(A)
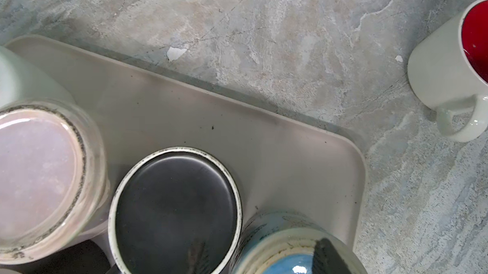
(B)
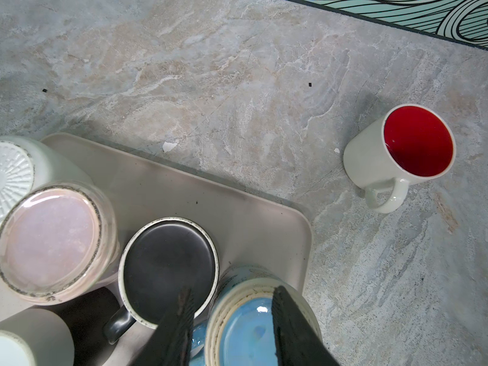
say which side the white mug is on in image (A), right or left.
right
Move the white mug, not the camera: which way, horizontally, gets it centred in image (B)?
left
